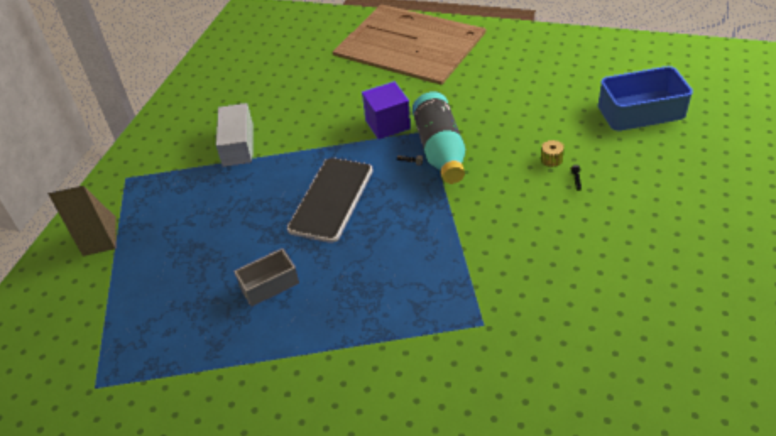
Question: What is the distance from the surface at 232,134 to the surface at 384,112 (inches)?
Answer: 8.8

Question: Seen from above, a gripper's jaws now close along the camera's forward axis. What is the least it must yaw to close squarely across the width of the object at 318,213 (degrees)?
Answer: 71

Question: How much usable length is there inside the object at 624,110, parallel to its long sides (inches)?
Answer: 4.2

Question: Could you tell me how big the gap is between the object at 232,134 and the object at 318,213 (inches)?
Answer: 4.2

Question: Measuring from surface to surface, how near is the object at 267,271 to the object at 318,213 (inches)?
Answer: 1.9

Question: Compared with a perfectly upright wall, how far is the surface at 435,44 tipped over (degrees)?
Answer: 90

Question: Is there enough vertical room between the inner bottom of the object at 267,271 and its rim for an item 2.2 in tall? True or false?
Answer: false

